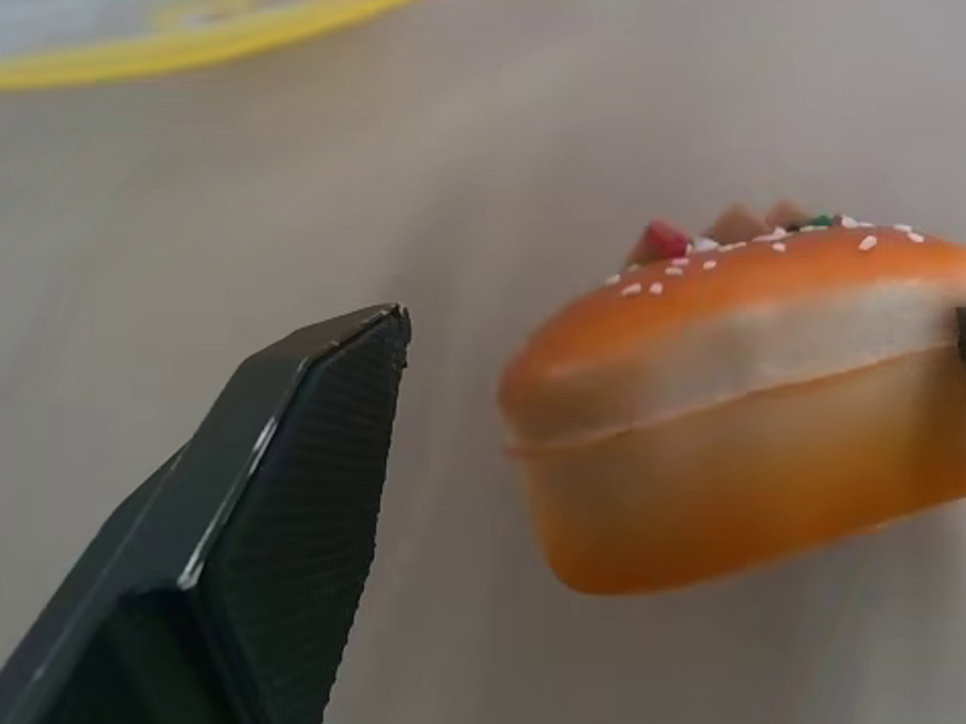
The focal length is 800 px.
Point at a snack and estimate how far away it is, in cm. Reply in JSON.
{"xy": [745, 403], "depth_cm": 8.8}
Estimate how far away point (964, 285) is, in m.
0.10
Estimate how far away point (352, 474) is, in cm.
7.8
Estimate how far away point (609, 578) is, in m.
0.10
